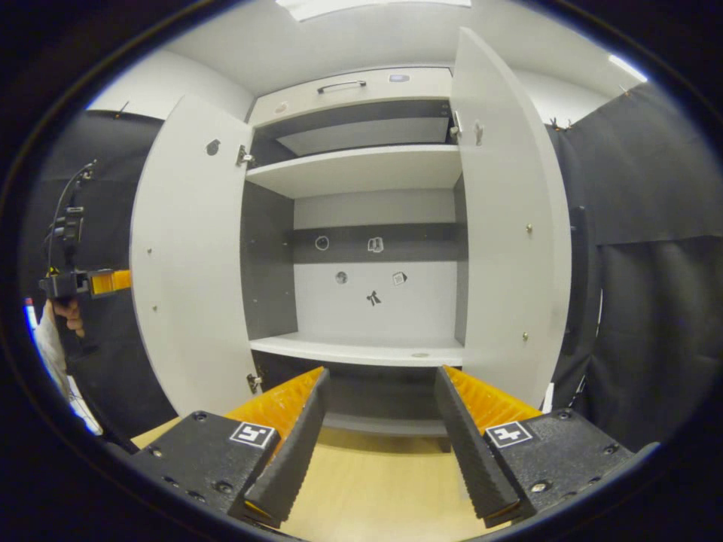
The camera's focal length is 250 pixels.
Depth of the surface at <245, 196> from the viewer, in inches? 19.2 inches
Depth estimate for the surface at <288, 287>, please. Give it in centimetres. 71.8 centimetres
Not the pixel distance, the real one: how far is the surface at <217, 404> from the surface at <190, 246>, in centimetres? 36.2 centimetres
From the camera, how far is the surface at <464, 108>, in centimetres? 27.3 centimetres
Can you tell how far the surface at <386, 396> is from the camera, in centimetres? 57.4 centimetres
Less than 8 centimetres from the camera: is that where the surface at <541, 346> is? No
